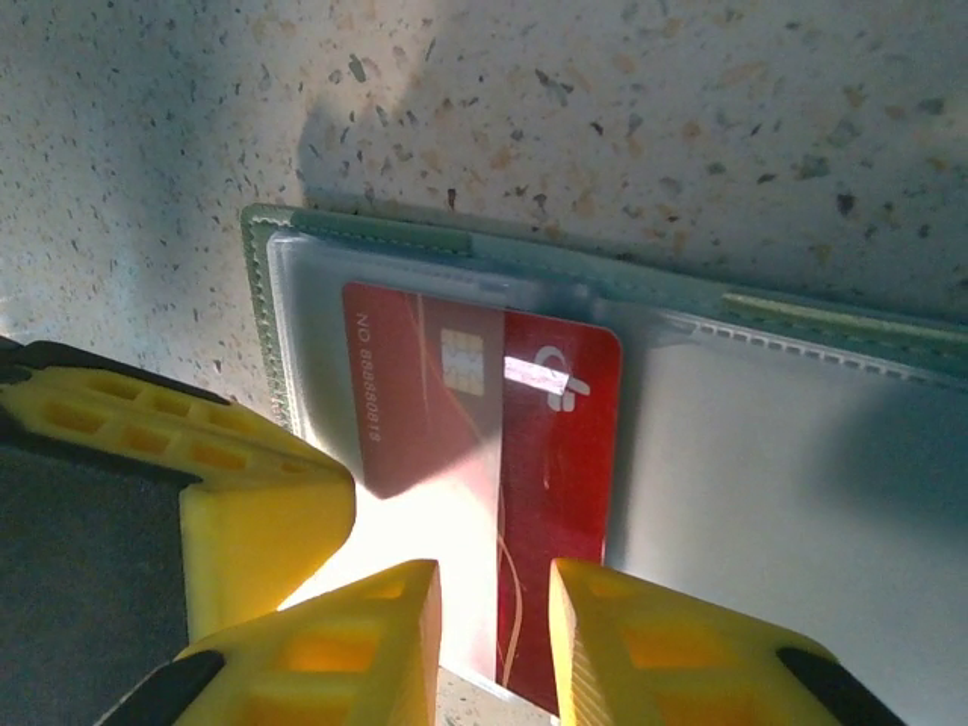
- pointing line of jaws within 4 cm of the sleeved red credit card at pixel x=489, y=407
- Yes.
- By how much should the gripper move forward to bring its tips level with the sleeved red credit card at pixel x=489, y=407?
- 0.8 in.
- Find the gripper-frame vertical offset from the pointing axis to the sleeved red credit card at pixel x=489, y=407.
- Up 0.9 in.
